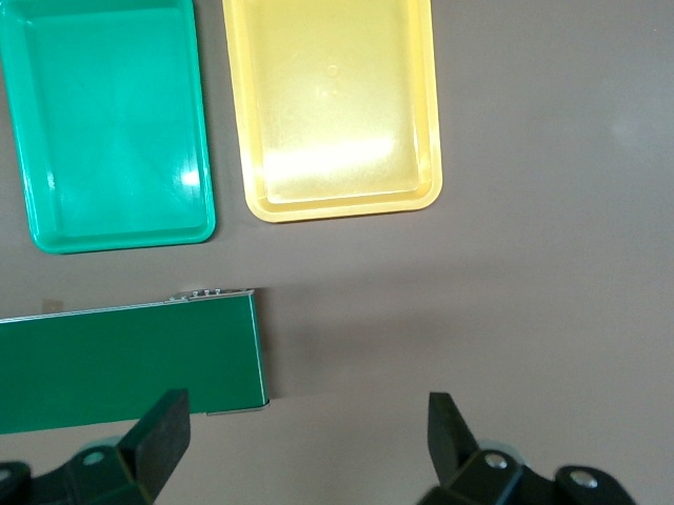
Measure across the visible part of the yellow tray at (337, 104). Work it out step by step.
Physical size ≈ 26.6 cm
Edges: (236, 112), (437, 99)
Apparent size = sqrt((437 - 236)^2 + (112 - 99)^2) = 201 px
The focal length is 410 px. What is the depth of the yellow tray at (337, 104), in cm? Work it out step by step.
Distance = focal length * physical size / apparent size = 410 * 26.6 / 201 = 54.3 cm
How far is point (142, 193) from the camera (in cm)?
56.8
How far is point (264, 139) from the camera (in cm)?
56.2
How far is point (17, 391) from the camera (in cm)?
52.3
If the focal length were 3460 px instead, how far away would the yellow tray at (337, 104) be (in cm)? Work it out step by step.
Distance = focal length * physical size / apparent size = 3460 * 26.6 / 201 = 457.9 cm
